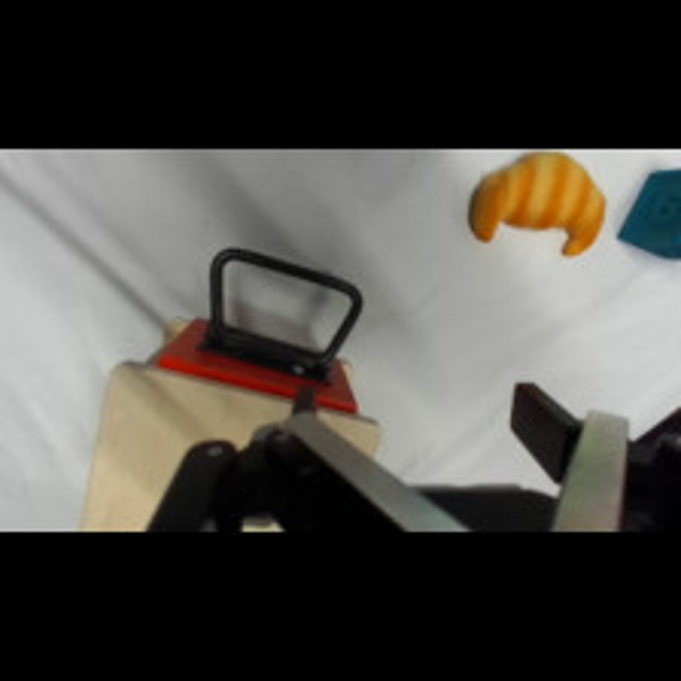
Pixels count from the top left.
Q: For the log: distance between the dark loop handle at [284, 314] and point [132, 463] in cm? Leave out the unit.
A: 14.9
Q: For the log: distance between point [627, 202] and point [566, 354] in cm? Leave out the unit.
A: 13.8
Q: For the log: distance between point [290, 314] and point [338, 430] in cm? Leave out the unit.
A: 11.9
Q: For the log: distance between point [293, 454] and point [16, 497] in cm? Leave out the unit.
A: 35.6
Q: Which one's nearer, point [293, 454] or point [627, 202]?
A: point [293, 454]
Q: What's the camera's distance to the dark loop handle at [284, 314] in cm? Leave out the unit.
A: 30.0
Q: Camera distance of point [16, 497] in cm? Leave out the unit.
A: 31.5
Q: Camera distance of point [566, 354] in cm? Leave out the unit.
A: 34.9
